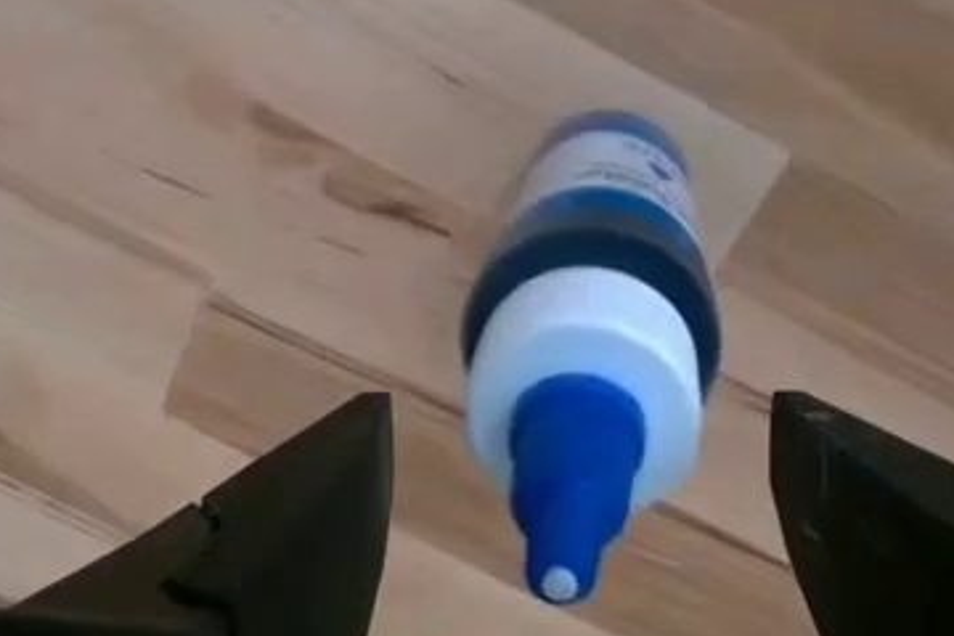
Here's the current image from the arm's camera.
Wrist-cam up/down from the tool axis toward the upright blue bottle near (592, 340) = Up
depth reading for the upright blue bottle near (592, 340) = 9 cm
